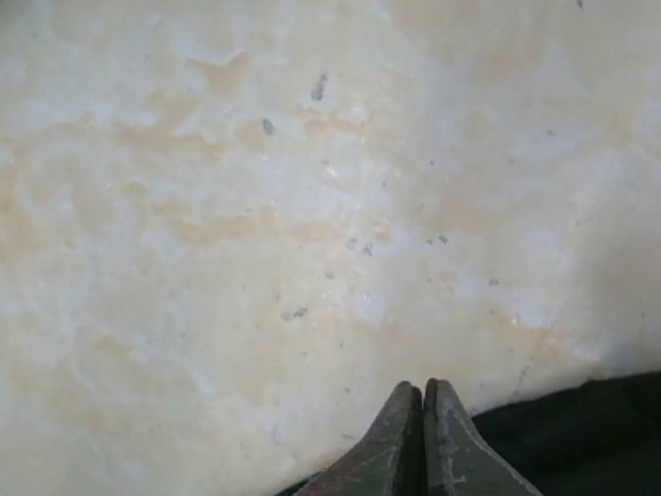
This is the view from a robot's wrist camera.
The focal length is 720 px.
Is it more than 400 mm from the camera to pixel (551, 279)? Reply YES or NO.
NO

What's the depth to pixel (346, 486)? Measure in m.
0.088 m

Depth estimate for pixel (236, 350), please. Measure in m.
0.288 m

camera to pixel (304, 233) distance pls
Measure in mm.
264 mm

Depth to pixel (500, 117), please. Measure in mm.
221 mm

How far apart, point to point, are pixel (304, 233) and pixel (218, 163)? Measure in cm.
4.4 cm

